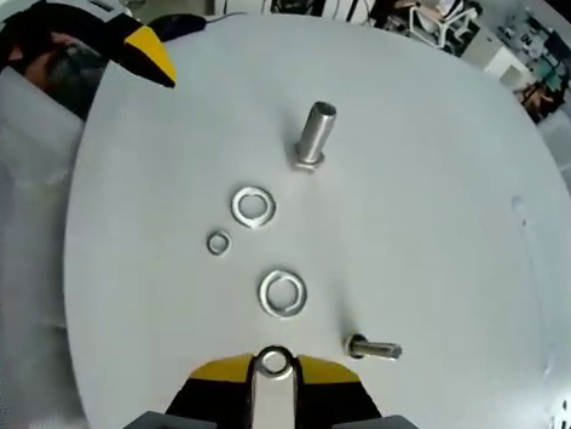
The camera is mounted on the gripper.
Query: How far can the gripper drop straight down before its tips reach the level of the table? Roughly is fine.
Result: About 4cm
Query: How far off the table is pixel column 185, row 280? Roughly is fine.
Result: About 0cm
